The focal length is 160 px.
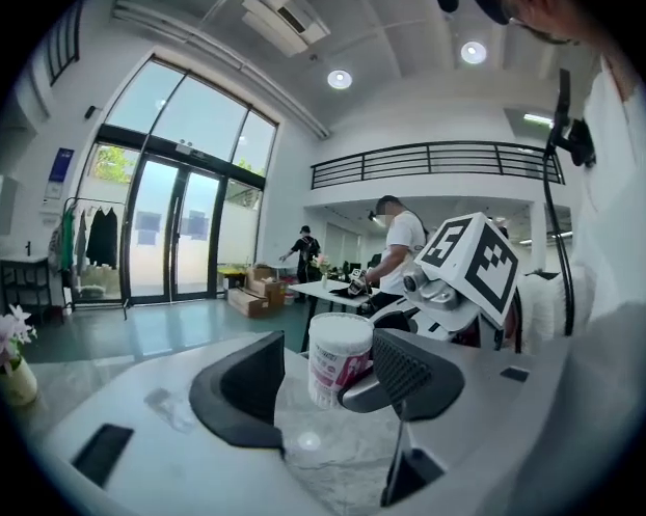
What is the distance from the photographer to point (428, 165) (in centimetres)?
248.0

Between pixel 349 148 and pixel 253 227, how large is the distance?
10.124ft

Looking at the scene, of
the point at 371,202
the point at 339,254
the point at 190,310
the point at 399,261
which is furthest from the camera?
the point at 339,254

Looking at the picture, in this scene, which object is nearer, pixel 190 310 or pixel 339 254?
pixel 190 310

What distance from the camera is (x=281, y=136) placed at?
324.1 centimetres

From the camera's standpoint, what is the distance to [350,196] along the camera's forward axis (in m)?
3.372

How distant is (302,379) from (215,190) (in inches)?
131.45

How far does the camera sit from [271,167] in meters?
3.259

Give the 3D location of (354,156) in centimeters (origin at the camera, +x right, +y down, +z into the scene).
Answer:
(76.3, -251.3, 341.2)

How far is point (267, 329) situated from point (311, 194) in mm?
3400

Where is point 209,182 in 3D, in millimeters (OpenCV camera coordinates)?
(-2126, -1395, 2405)

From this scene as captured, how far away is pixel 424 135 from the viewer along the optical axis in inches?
96.50

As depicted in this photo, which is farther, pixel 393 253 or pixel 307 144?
pixel 307 144

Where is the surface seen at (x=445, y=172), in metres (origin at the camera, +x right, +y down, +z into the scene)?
(2.266, -1.594, 2.242)

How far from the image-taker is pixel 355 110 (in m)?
3.335

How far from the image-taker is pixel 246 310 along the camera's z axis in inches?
86.96

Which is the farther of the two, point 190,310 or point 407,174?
point 407,174

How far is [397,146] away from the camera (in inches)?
110.04

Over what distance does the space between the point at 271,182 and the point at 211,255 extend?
200.7 centimetres

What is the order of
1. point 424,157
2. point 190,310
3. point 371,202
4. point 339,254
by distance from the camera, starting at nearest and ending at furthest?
point 190,310 < point 424,157 < point 371,202 < point 339,254

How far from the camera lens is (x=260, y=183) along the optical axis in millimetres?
3262

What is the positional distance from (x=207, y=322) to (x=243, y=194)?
254.1 cm

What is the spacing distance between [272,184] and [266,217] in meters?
0.788
